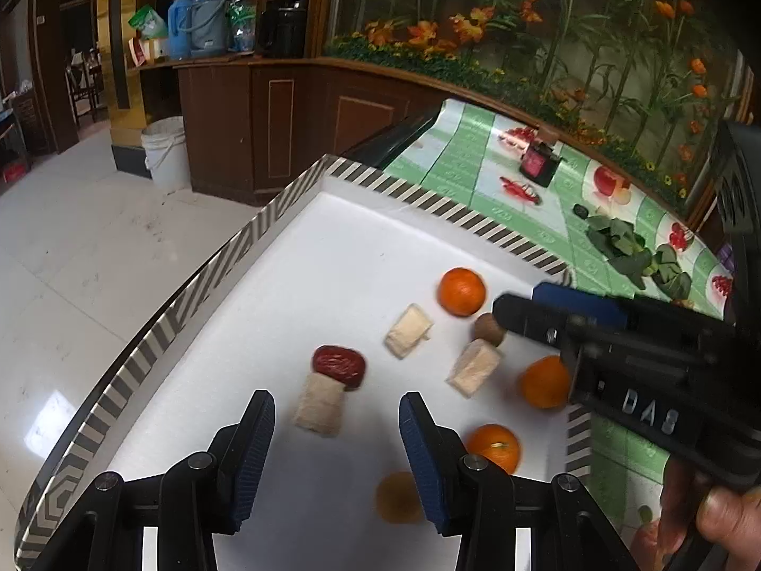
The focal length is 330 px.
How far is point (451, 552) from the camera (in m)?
0.121
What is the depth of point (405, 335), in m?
0.167
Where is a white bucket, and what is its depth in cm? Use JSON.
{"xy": [164, 140], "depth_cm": 130.6}
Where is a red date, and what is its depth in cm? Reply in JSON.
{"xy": [343, 365], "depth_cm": 15.7}
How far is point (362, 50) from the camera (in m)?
0.936
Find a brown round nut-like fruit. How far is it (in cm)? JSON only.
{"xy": [485, 329], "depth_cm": 18.6}
